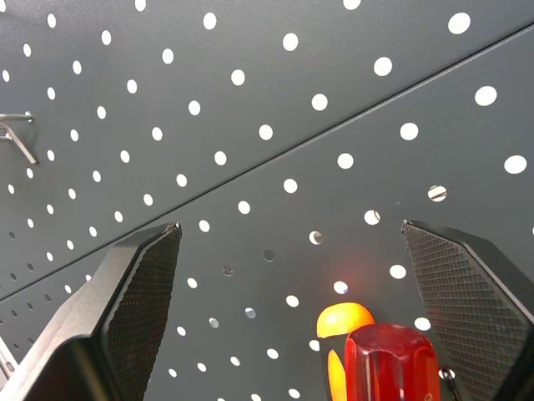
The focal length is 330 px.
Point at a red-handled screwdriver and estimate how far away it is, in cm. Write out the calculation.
Pixel: (392, 364)
Edges: (345, 362), (436, 362)
Size in the image = 436 - 345 = 91 px
True size ≈ 2.9 cm
Distance from the camera = focal length × true size / size in the image = 330 × 2.9 / 91 = 10.5 cm
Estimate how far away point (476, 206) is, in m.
0.113
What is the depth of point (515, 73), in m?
0.100
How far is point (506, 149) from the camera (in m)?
0.106
